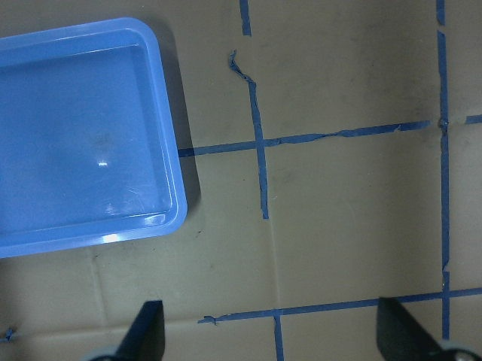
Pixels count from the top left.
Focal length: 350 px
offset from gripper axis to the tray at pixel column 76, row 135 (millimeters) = left 228; up 83
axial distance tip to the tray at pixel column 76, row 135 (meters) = 0.304
